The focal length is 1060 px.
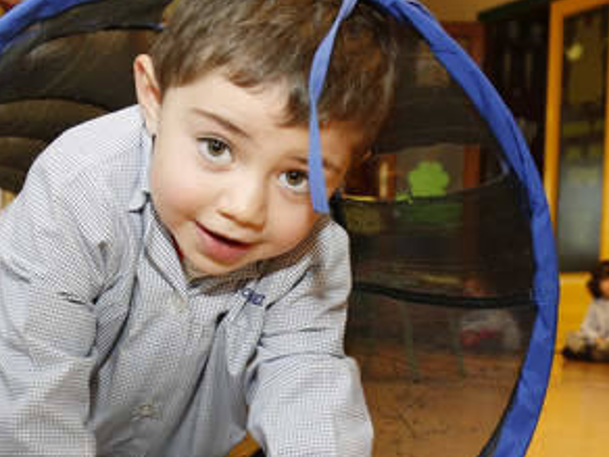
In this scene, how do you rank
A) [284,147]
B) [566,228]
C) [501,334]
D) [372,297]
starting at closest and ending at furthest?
[284,147] → [501,334] → [372,297] → [566,228]

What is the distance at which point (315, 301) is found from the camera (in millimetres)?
1062

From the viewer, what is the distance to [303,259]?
3.51 feet

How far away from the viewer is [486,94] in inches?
39.9

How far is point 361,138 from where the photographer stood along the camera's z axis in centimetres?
100

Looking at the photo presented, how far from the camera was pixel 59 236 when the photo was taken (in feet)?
3.17

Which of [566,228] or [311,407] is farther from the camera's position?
[566,228]

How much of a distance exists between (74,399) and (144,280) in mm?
140

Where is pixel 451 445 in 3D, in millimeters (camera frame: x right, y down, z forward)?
(169, 250, 1207)

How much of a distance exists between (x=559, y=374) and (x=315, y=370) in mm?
3790

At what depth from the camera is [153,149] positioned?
3.30 ft

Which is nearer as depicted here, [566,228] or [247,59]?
[247,59]

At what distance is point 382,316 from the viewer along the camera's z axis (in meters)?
1.33

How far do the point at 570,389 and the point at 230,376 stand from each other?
3005 millimetres

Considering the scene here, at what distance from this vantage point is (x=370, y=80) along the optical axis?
0.99 meters

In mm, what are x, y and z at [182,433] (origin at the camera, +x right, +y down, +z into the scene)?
(-132, 221, 1132)

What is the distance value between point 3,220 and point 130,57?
434mm

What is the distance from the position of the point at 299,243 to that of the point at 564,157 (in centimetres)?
611

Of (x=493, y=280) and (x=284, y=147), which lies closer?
(x=284, y=147)

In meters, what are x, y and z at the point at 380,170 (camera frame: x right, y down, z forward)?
(0.09, -0.07, 1.32)

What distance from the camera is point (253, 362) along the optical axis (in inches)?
41.8

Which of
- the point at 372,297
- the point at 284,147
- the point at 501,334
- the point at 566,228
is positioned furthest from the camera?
the point at 566,228

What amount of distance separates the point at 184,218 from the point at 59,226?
118mm
